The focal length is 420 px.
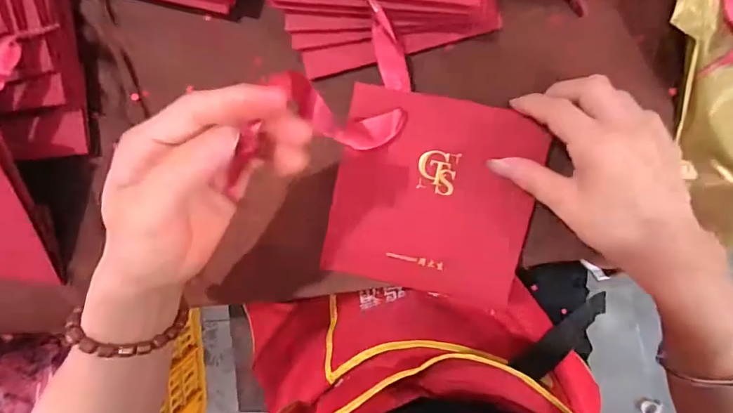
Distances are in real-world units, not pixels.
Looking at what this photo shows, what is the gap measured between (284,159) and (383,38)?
0.426 feet

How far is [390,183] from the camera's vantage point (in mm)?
303

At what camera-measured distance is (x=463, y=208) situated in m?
0.301

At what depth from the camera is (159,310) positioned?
0.244m

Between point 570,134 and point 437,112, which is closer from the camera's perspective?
point 570,134

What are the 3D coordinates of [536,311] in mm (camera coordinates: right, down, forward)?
(155, 96, 388)

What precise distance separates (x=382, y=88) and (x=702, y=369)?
0.262 m

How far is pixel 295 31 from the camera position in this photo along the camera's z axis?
29.3cm

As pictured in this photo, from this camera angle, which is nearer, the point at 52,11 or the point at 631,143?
the point at 631,143

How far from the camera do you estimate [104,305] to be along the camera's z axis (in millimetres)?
227

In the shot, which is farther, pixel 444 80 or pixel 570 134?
pixel 444 80

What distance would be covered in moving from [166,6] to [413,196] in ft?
0.729

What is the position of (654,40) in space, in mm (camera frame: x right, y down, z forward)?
(193, -112, 286)

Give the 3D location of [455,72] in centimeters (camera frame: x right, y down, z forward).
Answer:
(6.3, -9.5, 30.3)

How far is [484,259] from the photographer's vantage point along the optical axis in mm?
304

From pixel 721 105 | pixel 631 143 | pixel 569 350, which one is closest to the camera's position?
pixel 631 143

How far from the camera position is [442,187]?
300 millimetres

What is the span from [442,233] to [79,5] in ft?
1.051

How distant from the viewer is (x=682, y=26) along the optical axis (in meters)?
0.266

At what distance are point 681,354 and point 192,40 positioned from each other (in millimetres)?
392

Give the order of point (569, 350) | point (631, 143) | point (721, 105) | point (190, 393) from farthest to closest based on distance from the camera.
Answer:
1. point (190, 393)
2. point (569, 350)
3. point (721, 105)
4. point (631, 143)

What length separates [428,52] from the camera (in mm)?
298

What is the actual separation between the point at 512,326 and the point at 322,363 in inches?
6.88
